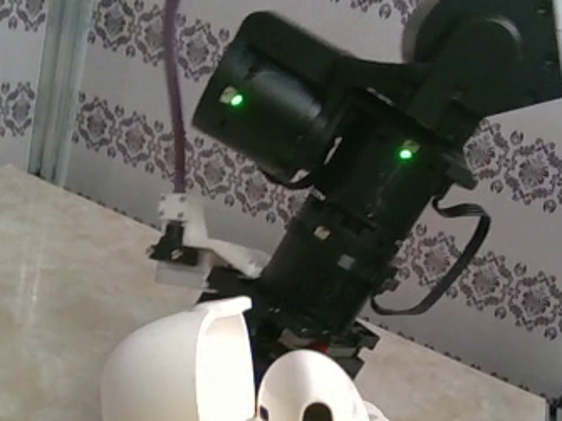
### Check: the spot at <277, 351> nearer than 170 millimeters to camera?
No.

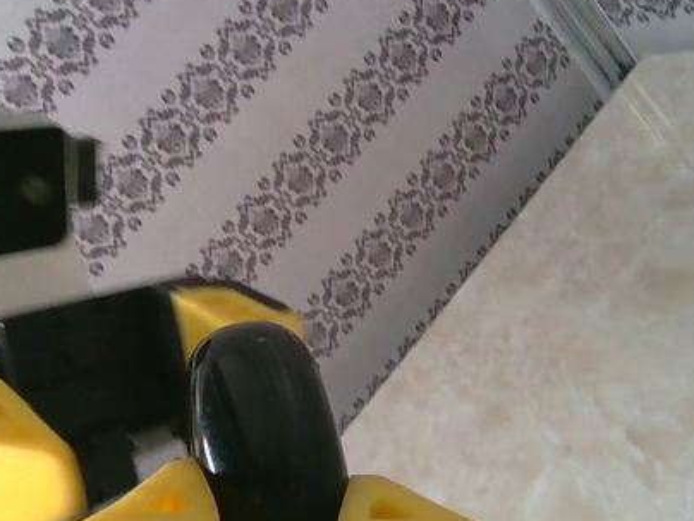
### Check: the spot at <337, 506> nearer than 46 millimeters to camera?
No.

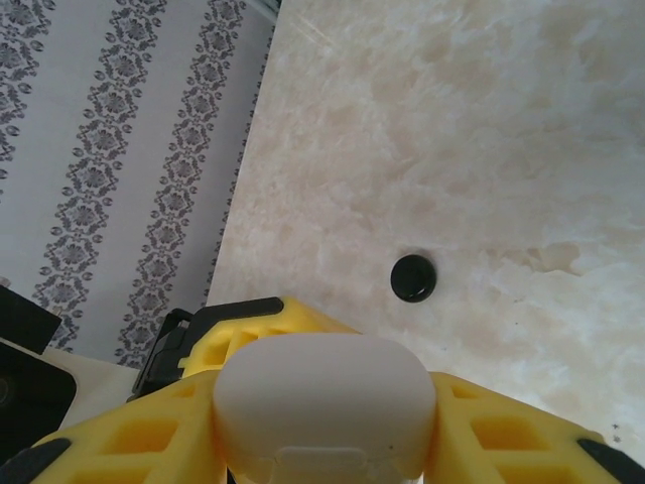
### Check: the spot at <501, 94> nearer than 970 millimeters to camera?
Yes.

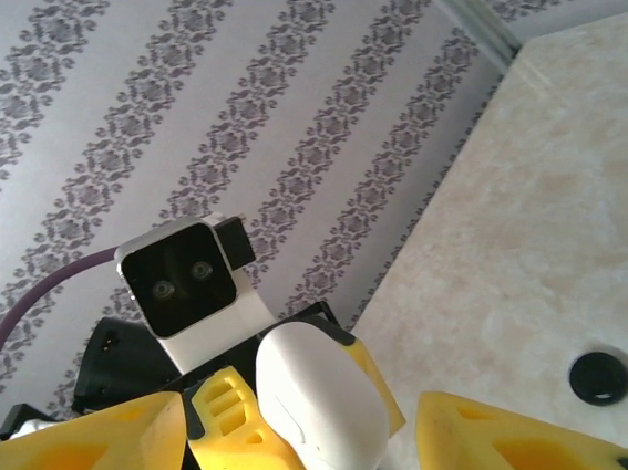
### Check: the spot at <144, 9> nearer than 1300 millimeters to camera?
Yes.

